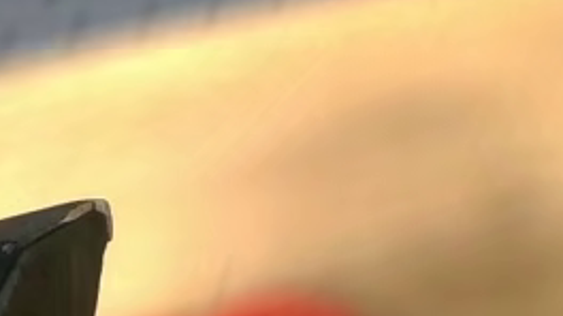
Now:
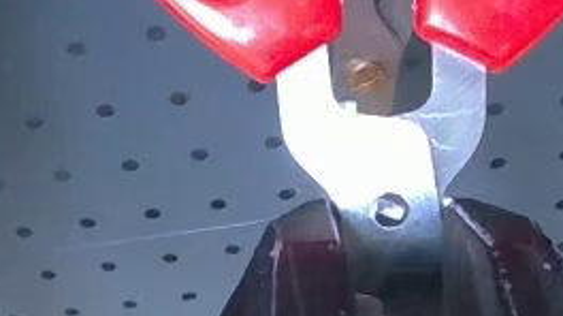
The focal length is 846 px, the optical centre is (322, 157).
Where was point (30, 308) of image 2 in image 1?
out of view
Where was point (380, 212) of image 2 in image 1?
out of view
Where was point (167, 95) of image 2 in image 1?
out of view
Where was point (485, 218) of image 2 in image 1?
on the gripper
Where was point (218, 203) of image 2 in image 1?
out of view
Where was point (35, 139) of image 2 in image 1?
out of view
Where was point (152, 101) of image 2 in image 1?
out of view
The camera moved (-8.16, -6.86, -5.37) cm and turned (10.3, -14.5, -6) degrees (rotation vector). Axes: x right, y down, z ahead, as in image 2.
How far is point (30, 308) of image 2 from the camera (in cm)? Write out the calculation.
Same point in image 1: out of view, so can't triangulate
Depth ≈ 33.4 cm
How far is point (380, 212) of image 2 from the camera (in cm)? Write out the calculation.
Same point in image 1: out of view, so can't triangulate
Depth ≈ 9.8 cm
